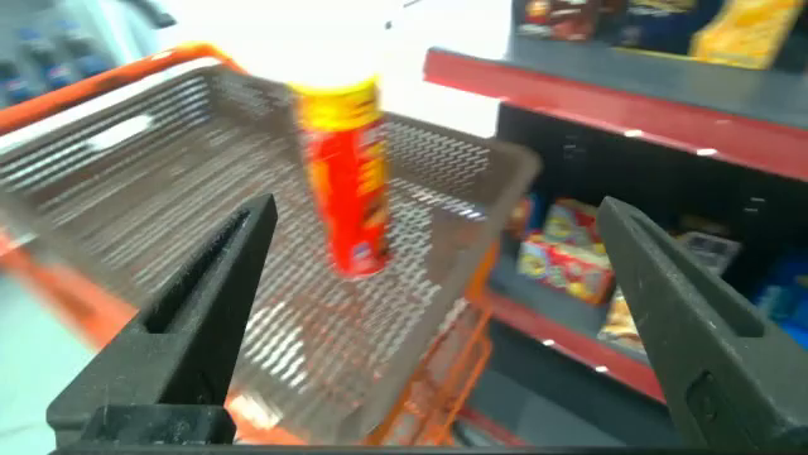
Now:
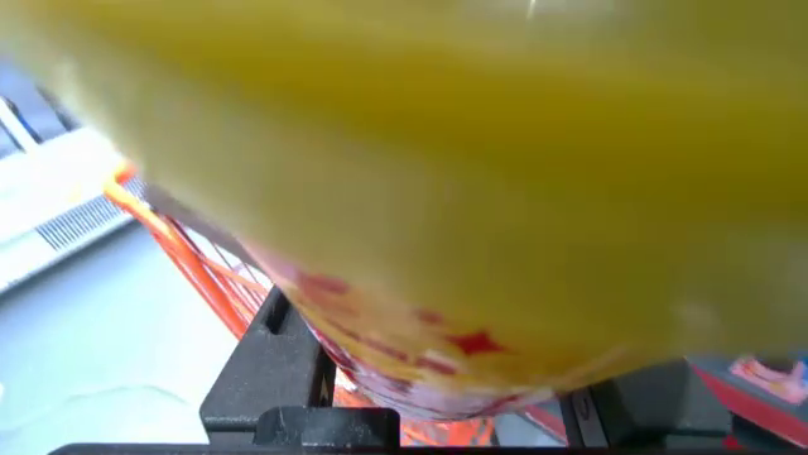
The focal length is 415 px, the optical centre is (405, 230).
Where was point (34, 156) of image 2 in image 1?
out of view
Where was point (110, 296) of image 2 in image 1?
[23, 325]
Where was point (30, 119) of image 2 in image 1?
out of view
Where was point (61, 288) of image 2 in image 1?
out of view
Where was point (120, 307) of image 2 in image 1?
[34, 338]
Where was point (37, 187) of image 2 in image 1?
out of view
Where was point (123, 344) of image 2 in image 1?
[33, 382]
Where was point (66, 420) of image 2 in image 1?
out of view
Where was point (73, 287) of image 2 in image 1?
out of view
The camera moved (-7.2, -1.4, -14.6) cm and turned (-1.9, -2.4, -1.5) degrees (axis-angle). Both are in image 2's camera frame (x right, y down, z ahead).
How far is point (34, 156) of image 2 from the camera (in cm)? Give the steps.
In image 1: out of view, so can't triangulate
Depth by eye ≈ 143.5 cm
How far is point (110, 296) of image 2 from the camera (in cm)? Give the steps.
In image 1: (23, 325)
Lens distortion: small
Without the rotation = (23, 325) rotated by (1.9, 2.4, 1.5) degrees = (54, 298)
Shift in x = 54 - 110 = -56 px
Pixels from centre = 54 - 405 = -351 px
Depth = (focal length * move right - pixels from centre * move ahead) / shift = (415 * (-7.2) - (-351) * (-14.6)) / (-56) = (-2988 - 5124.6) / (-56) = -8112.6 / (-56) = 144.9 cm
